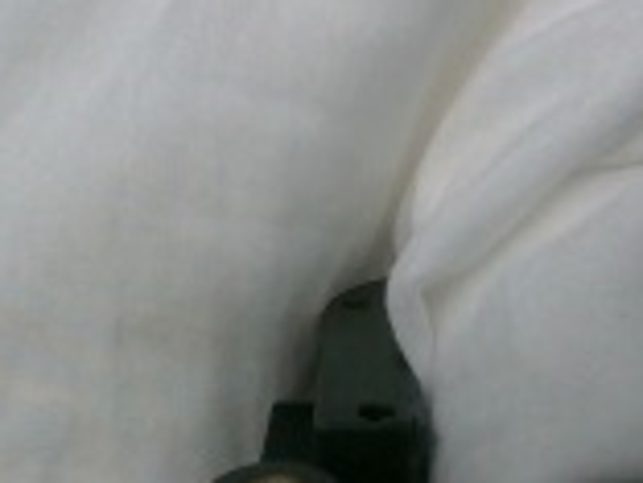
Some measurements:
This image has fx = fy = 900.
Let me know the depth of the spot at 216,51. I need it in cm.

9.2cm

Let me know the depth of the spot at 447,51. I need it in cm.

8.6cm

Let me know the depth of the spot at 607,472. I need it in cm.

6.7cm

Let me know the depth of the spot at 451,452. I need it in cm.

7.6cm

